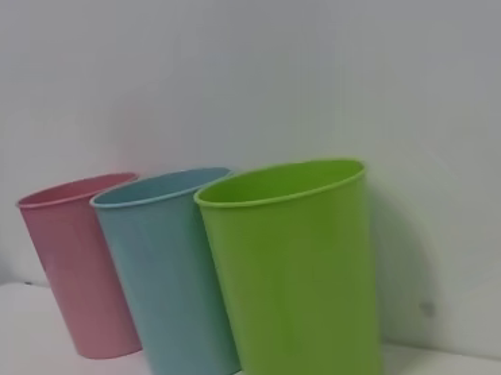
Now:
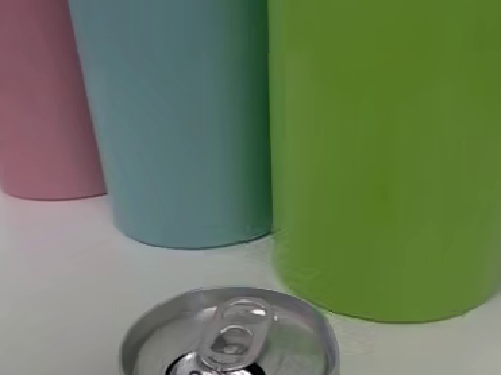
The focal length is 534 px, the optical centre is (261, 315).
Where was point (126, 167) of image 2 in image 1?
[151, 340]
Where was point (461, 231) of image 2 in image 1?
[333, 363]
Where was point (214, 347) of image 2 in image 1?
out of view
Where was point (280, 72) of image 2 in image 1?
[222, 291]
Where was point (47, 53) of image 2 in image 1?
[99, 274]
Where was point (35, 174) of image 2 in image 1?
[98, 343]
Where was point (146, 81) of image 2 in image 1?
[156, 296]
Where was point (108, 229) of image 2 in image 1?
out of view
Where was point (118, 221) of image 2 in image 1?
[151, 370]
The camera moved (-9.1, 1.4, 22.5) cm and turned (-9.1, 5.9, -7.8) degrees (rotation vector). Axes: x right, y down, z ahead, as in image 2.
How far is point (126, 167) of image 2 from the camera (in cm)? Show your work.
Same point in image 1: (151, 340)
Lens distortion: small
Without the rotation = (151, 340) rotated by (9.1, -5.9, 7.8) degrees = (95, 235)
Parallax in y = 235 - 167 = 68 px
Pixels from centre = 235 - 315 = -80 px
Depth = (focal length · move down - pixels from centre · move ahead) / parallax = (534 · 1.4 - (-80) · 22.5) / 68 = (747.6 - (-1800)) / 68 = 2547.6 / 68 = 37.5 cm
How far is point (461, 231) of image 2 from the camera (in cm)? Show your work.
Same point in image 1: (333, 363)
Lens distortion: small
Without the rotation = (333, 363) rotated by (9.1, -5.9, 7.8) degrees = (276, 284)
Parallax in x = 276 - 461 = -185 px
Pixels from centre = 276 - 261 = 15 px
Depth = (focal length · move right - pixels from centre · move ahead) / parallax = (534 · (-9.1) - 15 · 22.5) / (-185) = (-4859.4 - 337.5) / (-185) = -5196.9 / (-185) = 28.1 cm
